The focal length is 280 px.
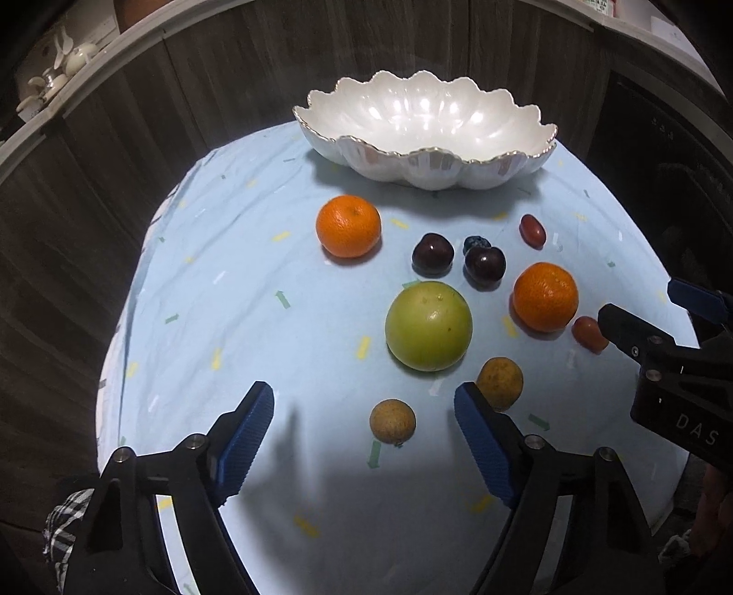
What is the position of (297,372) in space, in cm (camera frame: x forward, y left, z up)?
(16.3, 3.9, -3.6)

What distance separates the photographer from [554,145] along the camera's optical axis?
0.167 m

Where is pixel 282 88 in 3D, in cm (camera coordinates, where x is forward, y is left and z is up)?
(40.9, 15.9, 44.1)

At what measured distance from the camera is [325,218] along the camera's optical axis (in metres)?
0.184

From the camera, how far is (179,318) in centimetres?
19.1

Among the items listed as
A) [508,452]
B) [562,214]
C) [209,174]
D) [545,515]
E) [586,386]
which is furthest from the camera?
[209,174]

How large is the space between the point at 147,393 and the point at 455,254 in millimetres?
256

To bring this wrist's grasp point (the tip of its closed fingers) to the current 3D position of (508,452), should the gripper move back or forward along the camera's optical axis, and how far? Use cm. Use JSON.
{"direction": "back", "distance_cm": 6.3}

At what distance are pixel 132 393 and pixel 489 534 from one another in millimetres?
257

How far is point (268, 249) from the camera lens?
21.8 cm

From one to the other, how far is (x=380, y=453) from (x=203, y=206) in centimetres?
30.1

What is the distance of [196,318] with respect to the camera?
0.620 ft

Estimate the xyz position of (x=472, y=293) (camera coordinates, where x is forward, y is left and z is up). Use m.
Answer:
(0.181, -0.075, 0.012)

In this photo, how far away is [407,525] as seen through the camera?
11.2cm

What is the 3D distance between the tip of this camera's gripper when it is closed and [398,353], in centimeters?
2.6

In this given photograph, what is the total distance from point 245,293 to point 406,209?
0.150 m

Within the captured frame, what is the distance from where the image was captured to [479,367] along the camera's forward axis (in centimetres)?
15.4

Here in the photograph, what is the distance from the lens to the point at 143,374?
0.166m

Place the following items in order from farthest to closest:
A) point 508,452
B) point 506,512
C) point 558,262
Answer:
point 558,262 > point 506,512 > point 508,452

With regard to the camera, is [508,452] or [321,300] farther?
[321,300]

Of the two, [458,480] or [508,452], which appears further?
[458,480]

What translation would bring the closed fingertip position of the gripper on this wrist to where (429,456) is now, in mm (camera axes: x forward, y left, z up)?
(1, -35, -41)

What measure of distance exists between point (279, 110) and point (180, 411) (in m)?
0.569

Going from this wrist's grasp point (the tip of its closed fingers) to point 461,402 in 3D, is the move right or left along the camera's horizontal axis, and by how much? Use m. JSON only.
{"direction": "right", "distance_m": 0.041}

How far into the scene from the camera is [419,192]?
0.243m

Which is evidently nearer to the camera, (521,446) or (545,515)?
(545,515)

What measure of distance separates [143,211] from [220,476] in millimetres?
822
